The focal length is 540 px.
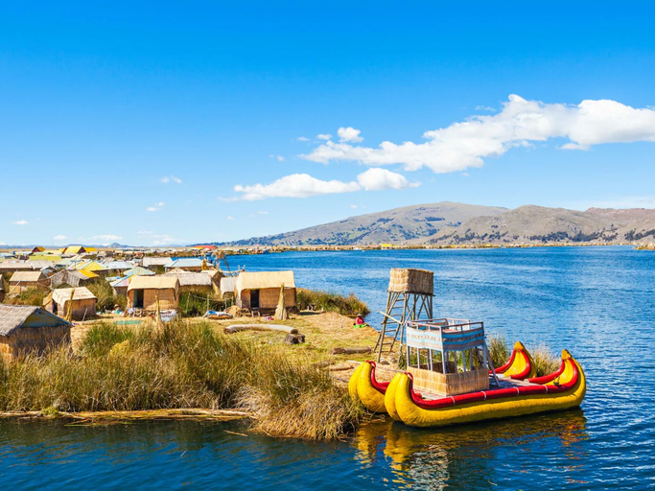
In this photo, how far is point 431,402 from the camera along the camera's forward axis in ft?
47.7

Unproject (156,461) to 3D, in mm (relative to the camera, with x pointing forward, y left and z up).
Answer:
(12439, 4005, -5074)

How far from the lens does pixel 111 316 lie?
3422 centimetres

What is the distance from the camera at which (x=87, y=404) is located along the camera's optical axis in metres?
15.1

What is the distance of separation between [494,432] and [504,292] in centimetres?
4461

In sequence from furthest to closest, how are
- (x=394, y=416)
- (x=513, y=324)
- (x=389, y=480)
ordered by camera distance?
(x=513, y=324), (x=394, y=416), (x=389, y=480)

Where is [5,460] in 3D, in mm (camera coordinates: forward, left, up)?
(12272, 7519, -5027)

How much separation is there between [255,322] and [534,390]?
19.1 metres

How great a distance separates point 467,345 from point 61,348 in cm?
1255

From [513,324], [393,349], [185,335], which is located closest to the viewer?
[185,335]

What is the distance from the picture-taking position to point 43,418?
1458 cm

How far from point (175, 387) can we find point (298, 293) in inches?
990

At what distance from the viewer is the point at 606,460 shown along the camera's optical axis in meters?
13.6

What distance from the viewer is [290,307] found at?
36.1 m

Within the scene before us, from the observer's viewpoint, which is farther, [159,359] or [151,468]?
[159,359]

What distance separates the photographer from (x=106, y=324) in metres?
20.7

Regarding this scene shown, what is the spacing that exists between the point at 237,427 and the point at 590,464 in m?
8.98

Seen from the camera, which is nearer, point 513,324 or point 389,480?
point 389,480

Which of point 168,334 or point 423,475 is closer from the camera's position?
point 423,475

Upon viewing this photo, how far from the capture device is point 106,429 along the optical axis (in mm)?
14141

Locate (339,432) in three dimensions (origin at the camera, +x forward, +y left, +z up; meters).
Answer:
(14.07, -0.32, -4.93)

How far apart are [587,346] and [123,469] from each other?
81.2ft

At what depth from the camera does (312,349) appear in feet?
75.5
